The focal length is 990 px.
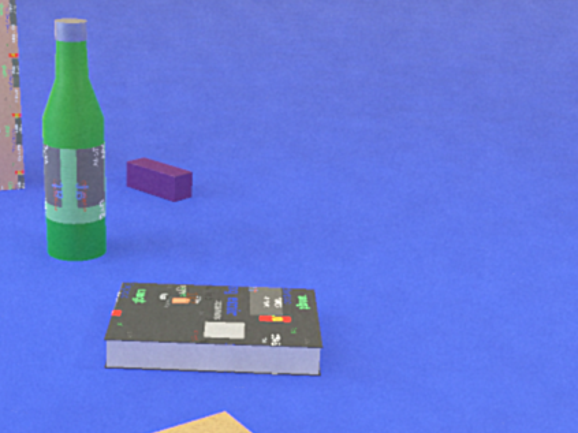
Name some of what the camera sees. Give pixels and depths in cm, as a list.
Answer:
- block (159,179): 117.6 cm
- book (215,329): 78.8 cm
- bottle (74,153): 94.1 cm

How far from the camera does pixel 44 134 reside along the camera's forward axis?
0.949m

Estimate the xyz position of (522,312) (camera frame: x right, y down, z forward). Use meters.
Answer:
(0.213, 0.088, 0.917)

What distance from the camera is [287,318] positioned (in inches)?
32.08

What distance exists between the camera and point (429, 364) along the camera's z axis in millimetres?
808

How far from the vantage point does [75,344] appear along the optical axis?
80.5 cm

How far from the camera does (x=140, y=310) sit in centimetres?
81.4

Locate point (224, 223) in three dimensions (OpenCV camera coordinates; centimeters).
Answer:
(-7.2, 0.8, 110.8)

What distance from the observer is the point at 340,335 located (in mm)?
849

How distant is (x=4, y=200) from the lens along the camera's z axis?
1146mm

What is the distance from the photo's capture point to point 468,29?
104.53 inches
